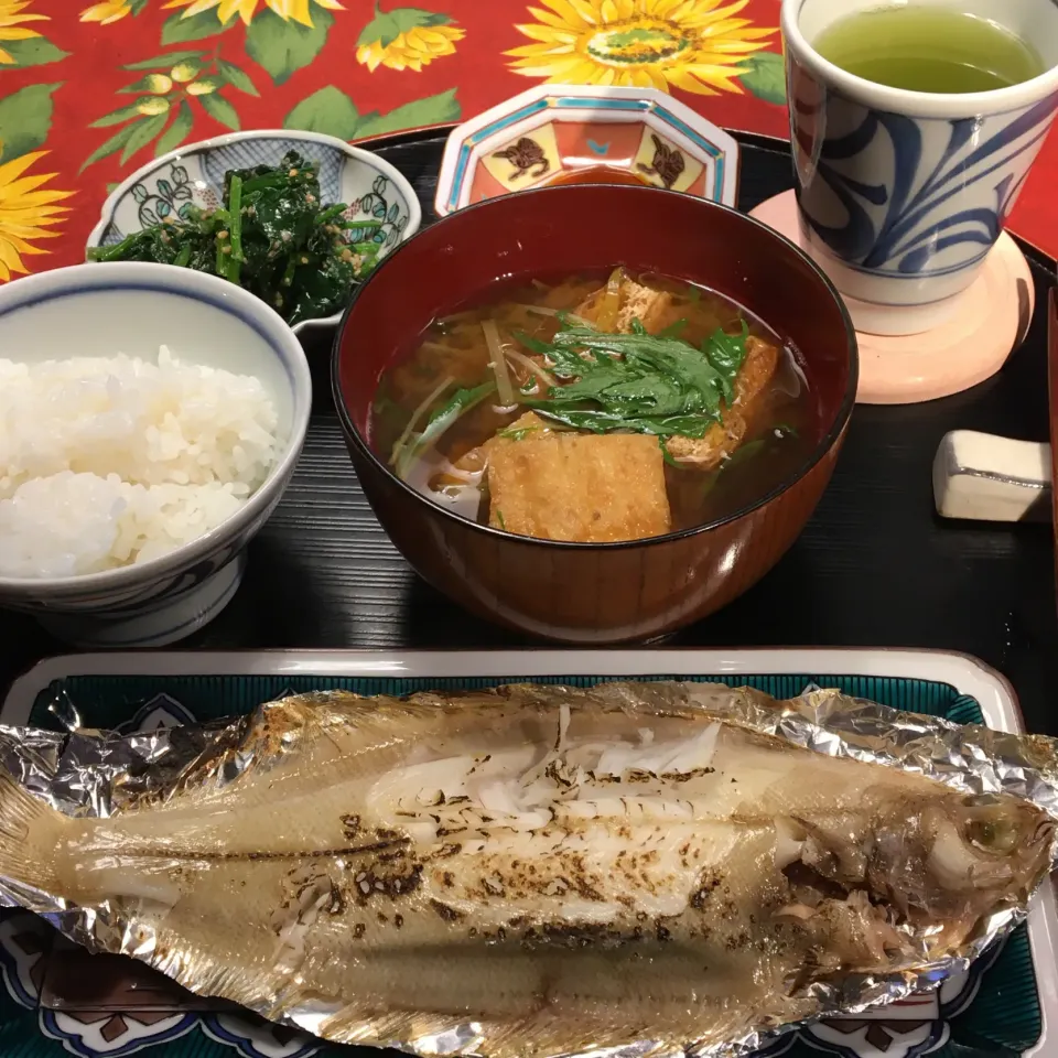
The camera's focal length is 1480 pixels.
Input: distance camera the pink coaster
Output: Approximately 408 millimetres.
Input: Estimate the distance from the camera to the small plate with spinach at [265, 216].
Output: Approximately 439 millimetres.
Input: Determine whether the floral patterned small dish at [265, 149] is located at a distance greater than 300 millimetres from the camera. Yes or no?
Output: Yes.
Input: What's the distance to the hexagonal dish at [586, 147] from the camera position?
Output: Approximately 468 millimetres.
Input: At what distance from the camera does pixel [488, 657] appear?
Output: Approximately 352 millimetres.
